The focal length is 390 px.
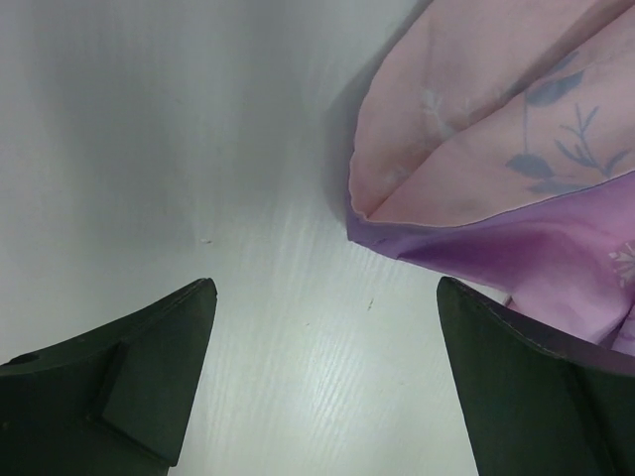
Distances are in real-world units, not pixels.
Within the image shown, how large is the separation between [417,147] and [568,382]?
0.338 ft

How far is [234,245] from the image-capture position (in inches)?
6.26

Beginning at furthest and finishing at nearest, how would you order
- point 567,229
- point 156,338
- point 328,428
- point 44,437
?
1. point 328,428
2. point 567,229
3. point 156,338
4. point 44,437

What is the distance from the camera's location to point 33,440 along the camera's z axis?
6.1 centimetres

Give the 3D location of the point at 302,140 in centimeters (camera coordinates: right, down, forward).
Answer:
(-0.8, -3.6, 14.2)

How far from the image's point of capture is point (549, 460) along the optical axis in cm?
7.6

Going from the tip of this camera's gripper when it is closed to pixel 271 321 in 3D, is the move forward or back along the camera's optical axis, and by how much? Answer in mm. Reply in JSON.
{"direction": "forward", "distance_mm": 34}

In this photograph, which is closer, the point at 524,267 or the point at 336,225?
the point at 336,225

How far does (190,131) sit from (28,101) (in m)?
0.05

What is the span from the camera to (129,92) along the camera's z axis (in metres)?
0.12

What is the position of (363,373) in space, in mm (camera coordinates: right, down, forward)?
(22, 74, 212)

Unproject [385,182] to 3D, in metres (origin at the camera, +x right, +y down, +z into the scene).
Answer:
(0.025, -0.022, 0.156)

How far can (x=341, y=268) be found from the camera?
0.570 ft

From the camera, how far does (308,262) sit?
0.17 m

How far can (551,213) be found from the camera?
17.6cm

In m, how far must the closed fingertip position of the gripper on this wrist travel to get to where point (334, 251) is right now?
0.02

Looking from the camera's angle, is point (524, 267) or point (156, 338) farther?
point (524, 267)

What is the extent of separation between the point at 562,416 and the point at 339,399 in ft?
0.53

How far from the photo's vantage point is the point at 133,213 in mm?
144

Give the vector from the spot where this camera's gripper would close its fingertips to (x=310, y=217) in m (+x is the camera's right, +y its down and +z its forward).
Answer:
(-0.006, -0.028, 0.009)

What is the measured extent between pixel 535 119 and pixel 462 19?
5.1cm

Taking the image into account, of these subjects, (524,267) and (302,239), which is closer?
(302,239)

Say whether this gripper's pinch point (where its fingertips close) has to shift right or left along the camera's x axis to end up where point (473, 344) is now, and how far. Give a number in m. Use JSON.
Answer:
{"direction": "right", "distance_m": 0.043}

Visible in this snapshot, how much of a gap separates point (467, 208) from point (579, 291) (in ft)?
0.33

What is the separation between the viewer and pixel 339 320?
0.19 metres

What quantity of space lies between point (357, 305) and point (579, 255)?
0.381 feet

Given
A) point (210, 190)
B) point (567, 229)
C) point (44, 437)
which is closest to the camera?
point (44, 437)
